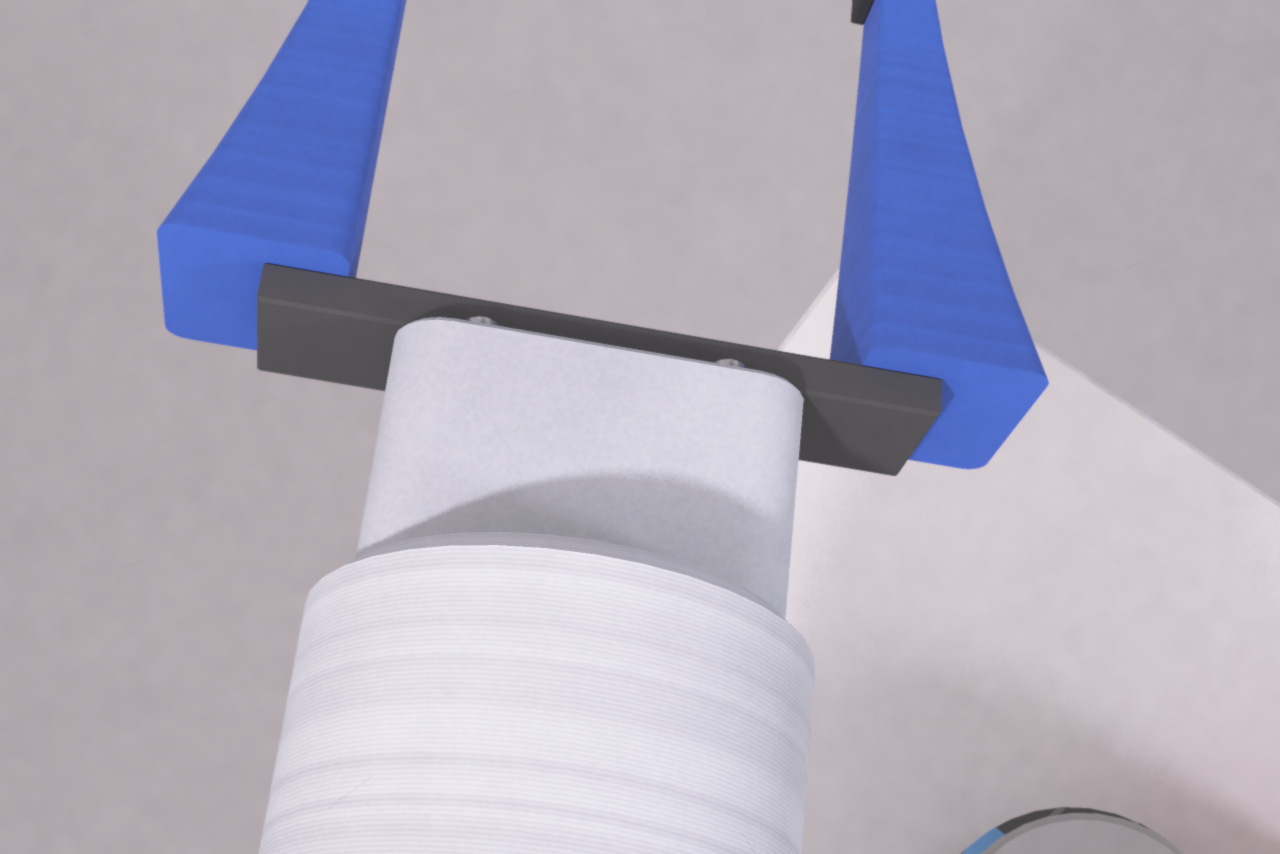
> Where along the depth axis is point x=363, y=621, counting from the camera? Report lengths in centimetres.
25.6cm
> depth of point x=335, y=459
Report lengths in centimetres.
159.6cm
> Please compare point x=358, y=826 and point x=651, y=37 and say which is nearer to the camera.
point x=358, y=826
> Need depth of point x=442, y=806 from the camera. Report lengths in centimetres.
23.9cm
> Does point x=703, y=722 appear deeper in the image than point x=1225, y=641? (yes/no)
no
